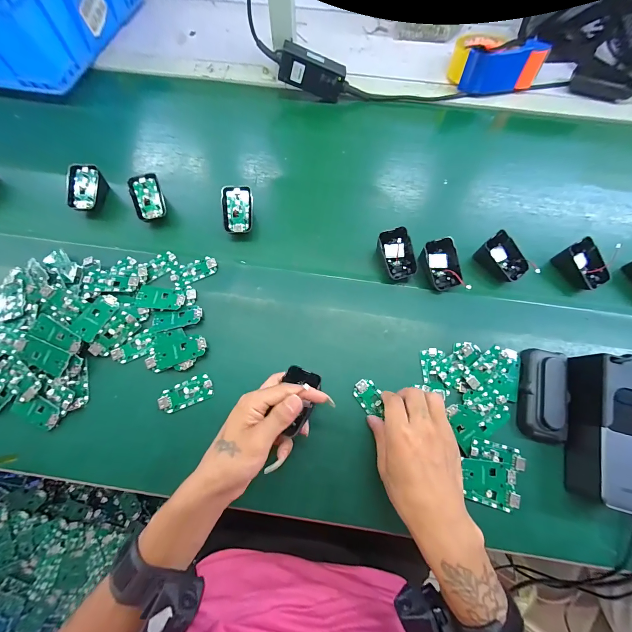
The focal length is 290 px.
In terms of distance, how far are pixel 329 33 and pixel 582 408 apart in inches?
33.43

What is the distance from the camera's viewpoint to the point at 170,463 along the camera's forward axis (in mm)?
333

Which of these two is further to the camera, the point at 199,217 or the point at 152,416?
the point at 199,217

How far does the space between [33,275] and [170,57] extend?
0.555 meters

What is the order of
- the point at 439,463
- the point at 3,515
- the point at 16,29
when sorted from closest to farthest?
the point at 439,463 → the point at 16,29 → the point at 3,515

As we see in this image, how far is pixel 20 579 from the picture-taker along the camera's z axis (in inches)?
21.96

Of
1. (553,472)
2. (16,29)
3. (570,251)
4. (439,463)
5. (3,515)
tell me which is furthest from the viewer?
(3,515)

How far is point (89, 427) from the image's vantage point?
0.349m

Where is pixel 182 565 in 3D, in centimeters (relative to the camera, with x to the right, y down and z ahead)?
(-12.3, 23.0, 26.7)

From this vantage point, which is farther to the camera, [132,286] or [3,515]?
[3,515]

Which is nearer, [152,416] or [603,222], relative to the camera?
[152,416]

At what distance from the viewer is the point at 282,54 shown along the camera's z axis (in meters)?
0.499

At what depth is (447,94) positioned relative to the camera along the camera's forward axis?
22.11 inches

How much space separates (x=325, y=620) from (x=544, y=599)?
1.784ft

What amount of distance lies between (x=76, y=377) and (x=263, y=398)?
0.253m

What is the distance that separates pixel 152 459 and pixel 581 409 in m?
0.497

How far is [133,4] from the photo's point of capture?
665mm

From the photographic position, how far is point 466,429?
0.342 meters

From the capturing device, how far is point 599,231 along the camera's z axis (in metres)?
0.459

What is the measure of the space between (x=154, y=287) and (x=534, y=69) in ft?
2.472

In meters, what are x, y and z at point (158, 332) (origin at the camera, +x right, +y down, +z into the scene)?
(-0.205, 0.022, 0.377)

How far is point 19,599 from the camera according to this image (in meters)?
0.545

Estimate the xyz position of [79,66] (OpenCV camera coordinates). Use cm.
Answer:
(-45.6, -48.0, 56.0)
